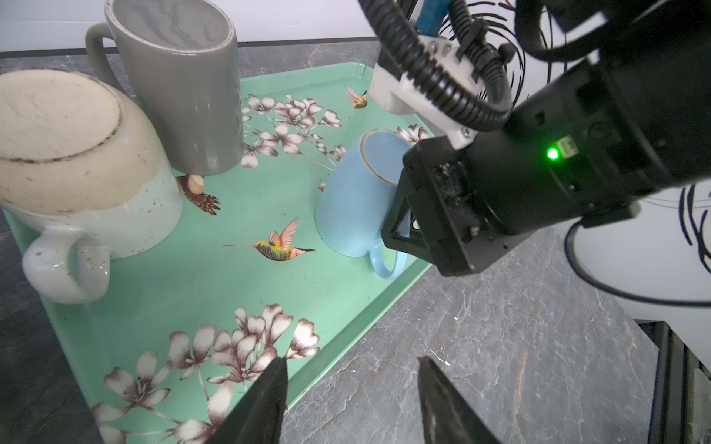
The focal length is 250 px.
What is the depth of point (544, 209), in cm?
10.7
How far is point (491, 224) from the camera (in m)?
0.126
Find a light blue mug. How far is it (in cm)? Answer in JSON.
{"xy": [361, 185], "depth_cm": 19.6}
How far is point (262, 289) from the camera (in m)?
0.223
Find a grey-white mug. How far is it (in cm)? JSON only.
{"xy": [174, 37], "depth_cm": 16.6}
